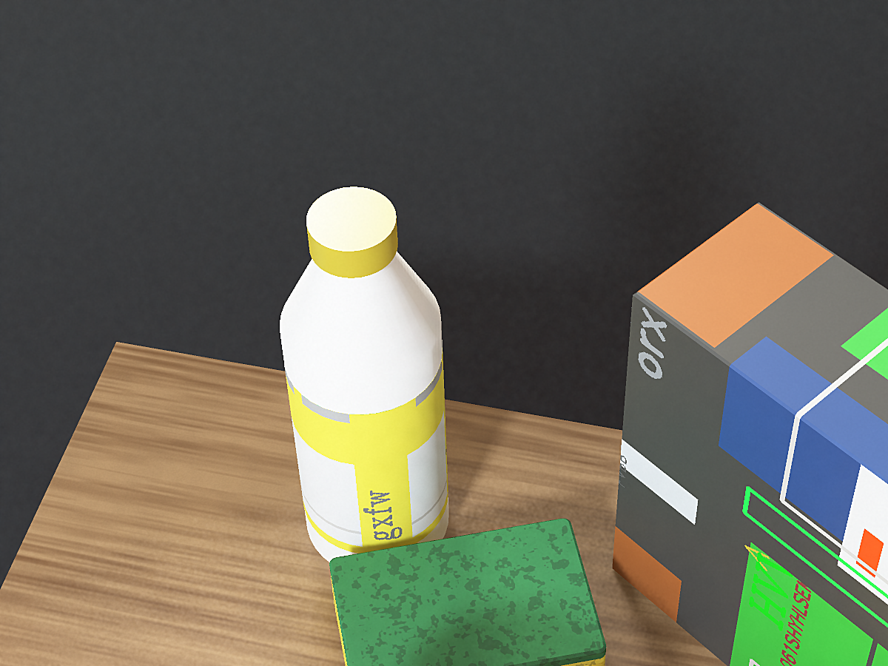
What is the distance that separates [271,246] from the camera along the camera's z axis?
3.469 feet

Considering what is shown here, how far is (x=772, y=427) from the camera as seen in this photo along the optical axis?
0.60 meters

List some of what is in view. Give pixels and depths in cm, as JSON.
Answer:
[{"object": "bottle", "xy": [365, 383], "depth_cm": 65.0}]

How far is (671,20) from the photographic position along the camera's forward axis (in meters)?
1.00

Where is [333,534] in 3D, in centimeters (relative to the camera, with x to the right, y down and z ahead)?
(-4.2, 7.7, 72.5)

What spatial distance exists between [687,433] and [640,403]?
0.071ft

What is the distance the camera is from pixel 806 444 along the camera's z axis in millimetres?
587

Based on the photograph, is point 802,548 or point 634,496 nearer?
point 802,548

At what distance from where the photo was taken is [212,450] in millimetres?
782

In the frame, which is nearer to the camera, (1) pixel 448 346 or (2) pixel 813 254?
(2) pixel 813 254

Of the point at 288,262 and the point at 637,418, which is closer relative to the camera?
the point at 637,418

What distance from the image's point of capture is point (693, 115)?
1.06 meters

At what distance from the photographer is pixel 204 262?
105.5 cm

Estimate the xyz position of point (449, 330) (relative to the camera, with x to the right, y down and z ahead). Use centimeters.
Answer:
(0.3, -0.2, 114.6)

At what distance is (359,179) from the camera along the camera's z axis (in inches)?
40.73

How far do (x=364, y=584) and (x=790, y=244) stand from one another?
0.666 ft

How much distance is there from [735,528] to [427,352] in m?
0.12

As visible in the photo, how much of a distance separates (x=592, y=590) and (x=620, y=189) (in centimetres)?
40.2
